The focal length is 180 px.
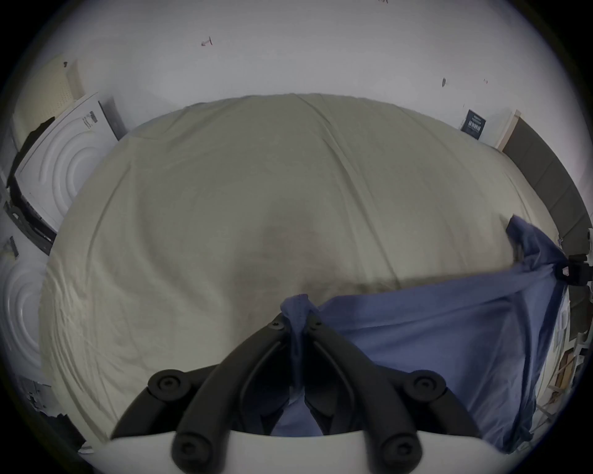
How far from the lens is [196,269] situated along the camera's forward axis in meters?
0.156

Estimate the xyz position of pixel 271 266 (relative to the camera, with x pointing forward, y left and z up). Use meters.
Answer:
(0.158, 0.024, -0.027)

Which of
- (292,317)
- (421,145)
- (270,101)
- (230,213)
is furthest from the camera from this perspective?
(270,101)

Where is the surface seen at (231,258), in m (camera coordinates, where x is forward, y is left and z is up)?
(0.162, 0.064, -0.020)

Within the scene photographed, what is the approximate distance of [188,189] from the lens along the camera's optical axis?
8.32 inches

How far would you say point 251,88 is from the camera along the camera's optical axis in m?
0.514

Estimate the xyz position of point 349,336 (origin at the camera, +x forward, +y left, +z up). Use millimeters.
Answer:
(123, -42, -80)

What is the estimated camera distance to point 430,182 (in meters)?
0.224

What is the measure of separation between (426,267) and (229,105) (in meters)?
0.607

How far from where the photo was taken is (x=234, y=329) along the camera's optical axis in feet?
0.428

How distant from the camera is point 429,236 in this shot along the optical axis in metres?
0.173

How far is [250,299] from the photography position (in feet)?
0.470

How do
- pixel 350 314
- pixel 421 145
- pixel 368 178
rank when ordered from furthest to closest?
pixel 421 145 → pixel 368 178 → pixel 350 314

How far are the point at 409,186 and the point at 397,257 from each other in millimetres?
124

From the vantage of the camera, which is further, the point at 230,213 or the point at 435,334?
the point at 230,213

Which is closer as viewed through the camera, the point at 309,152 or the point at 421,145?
the point at 309,152

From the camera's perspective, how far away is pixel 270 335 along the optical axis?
0.259ft

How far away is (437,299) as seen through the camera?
12.9 centimetres

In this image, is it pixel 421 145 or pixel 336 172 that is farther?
pixel 421 145

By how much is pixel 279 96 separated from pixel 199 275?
55.4 cm

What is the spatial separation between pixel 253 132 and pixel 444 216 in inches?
13.68

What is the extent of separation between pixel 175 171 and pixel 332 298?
0.983ft

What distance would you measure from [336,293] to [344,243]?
5.1 cm
